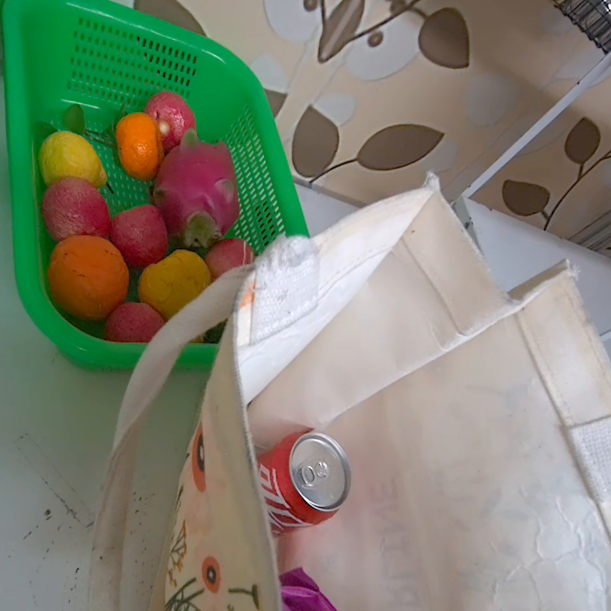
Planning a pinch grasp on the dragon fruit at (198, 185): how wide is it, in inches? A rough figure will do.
3 in.

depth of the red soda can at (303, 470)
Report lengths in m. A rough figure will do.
0.34 m.

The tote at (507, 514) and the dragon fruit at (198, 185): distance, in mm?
353 mm.

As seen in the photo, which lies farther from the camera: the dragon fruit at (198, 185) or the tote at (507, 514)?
The dragon fruit.

